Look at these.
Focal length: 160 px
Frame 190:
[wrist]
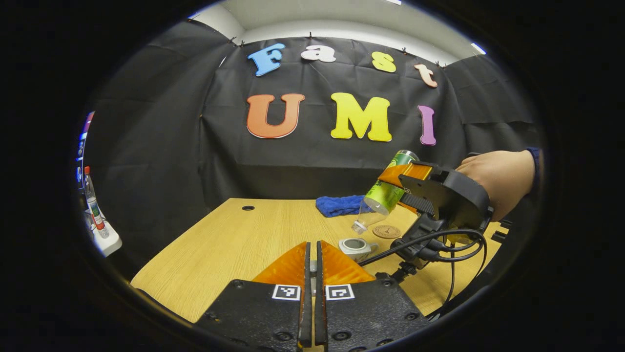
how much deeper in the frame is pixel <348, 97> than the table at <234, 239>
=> 37.7 centimetres behind.
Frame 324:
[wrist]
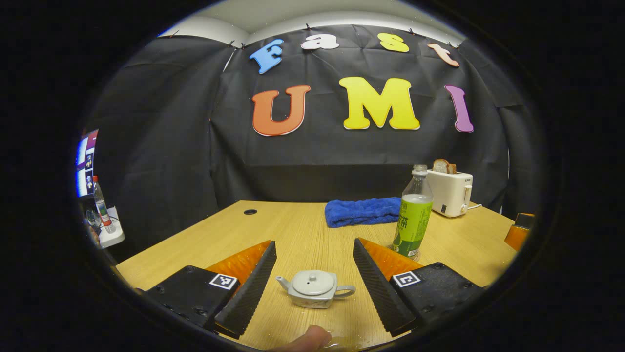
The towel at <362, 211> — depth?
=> Maybe 42.3 centimetres.
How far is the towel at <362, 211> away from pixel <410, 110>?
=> Estimated: 52.2 centimetres.
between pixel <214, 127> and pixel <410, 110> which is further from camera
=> It's pixel <214, 127>.
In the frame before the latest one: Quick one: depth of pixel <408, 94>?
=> I'd say 71.1 centimetres.
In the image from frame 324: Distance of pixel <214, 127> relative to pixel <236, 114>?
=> My estimate is 15.7 centimetres.
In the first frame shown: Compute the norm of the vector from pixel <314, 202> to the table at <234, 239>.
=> ~43.0 centimetres
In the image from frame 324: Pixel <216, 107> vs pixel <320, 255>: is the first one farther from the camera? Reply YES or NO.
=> YES
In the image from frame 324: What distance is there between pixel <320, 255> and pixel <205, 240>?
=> roughly 29.4 centimetres
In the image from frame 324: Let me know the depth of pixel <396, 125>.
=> Somewhere near 53.3 centimetres.
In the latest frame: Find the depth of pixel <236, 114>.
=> 68.5 centimetres from the camera.
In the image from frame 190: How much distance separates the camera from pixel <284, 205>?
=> Somewhere near 65.4 centimetres.
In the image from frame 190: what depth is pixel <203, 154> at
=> Looks like 67.7 centimetres.
